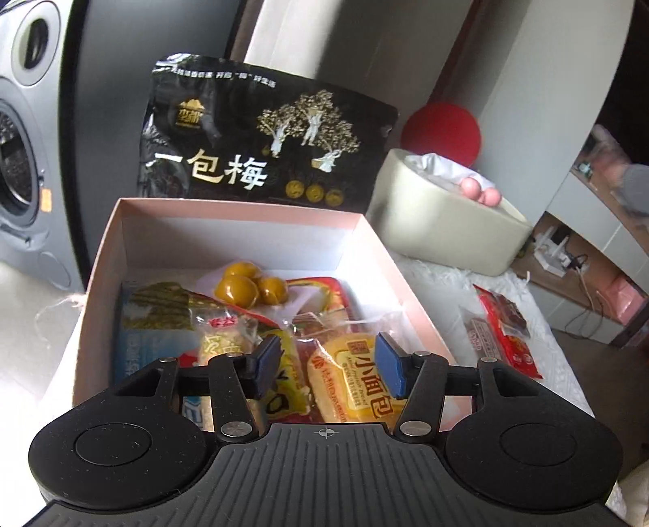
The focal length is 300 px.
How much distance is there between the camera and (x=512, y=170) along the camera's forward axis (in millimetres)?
865

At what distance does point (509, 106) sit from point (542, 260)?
972mm

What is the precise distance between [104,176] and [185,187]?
39.3 centimetres

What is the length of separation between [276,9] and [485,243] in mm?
392

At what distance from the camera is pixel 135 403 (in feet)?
0.199

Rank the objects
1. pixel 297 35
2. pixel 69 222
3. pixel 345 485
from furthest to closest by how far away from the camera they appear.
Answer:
pixel 69 222 → pixel 297 35 → pixel 345 485

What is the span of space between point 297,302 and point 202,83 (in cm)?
20.5

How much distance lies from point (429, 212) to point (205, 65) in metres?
0.273

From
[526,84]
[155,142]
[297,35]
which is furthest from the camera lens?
[526,84]

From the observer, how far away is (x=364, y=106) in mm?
254

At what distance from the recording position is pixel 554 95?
2.174 feet

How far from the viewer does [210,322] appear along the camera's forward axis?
17.0 centimetres

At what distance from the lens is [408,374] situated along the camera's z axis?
10.2 cm

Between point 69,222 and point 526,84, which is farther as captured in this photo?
point 526,84

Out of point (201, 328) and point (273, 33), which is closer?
point (201, 328)

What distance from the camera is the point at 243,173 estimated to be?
10.57 inches

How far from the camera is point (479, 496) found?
3.9cm

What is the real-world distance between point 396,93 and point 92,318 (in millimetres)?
744

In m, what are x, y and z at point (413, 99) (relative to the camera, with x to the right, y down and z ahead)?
(0.222, -0.422, 0.650)

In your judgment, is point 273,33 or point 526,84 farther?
point 526,84

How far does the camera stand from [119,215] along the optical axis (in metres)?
0.169

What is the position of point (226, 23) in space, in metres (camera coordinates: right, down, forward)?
(-0.134, -0.335, 0.298)

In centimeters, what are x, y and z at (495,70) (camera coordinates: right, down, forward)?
(54.0, -62.7, 69.4)
